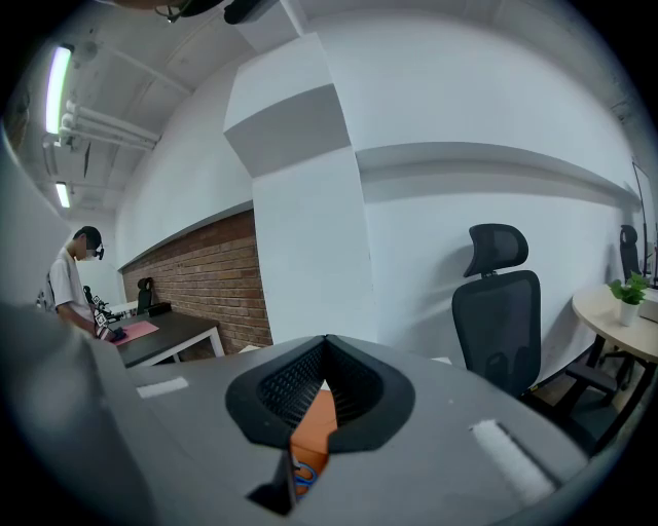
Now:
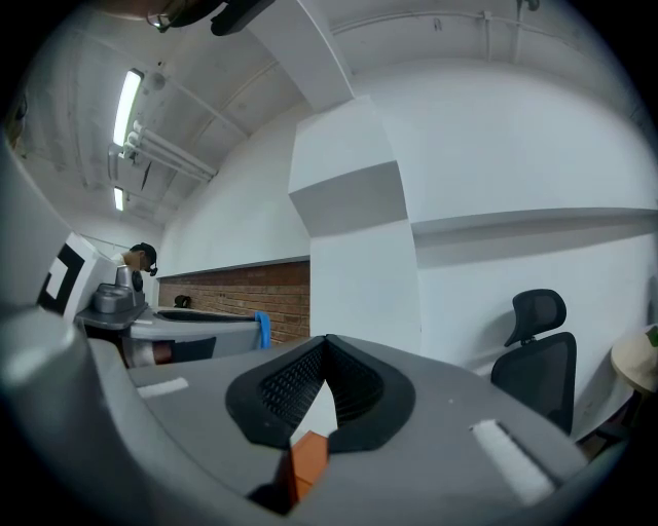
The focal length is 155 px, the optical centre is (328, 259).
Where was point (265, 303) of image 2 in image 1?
[221, 262]
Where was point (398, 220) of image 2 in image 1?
[341, 147]
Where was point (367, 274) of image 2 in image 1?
[311, 207]
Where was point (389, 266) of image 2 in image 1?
[332, 195]
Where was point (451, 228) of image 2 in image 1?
[402, 161]
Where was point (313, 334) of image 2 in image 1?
[264, 279]
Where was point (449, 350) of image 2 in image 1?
[404, 286]
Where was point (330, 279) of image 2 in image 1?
[274, 218]
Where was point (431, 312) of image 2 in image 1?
[384, 247]
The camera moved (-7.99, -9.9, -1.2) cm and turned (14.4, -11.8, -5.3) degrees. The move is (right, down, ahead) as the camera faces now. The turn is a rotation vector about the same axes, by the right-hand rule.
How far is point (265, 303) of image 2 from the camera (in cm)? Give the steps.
Match in image 1: (221, 262)
Lens distortion: too large to triangulate
Depth by eye ~ 100.3 cm
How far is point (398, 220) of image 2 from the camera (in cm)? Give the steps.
Match in image 1: (341, 147)
Lens distortion: too large to triangulate
Depth by eye ~ 52.0 cm
